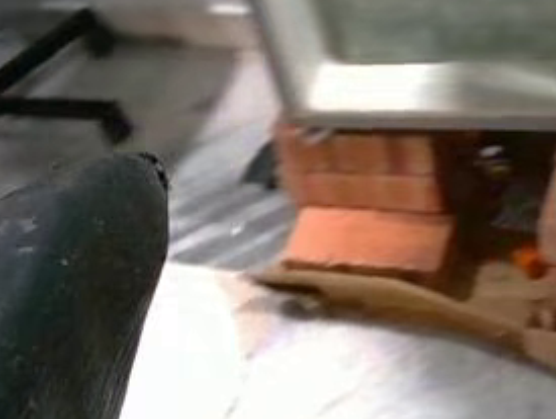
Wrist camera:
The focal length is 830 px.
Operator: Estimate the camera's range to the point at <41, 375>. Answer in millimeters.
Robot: 70 mm
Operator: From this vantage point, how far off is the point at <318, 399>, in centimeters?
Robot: 95.0 cm
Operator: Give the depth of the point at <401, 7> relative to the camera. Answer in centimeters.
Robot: 89.1 cm
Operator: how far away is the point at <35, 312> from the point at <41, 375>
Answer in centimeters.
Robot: 0.5 cm
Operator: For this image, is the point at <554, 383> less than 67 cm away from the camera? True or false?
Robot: False
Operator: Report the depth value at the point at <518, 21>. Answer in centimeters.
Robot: 86.0 cm
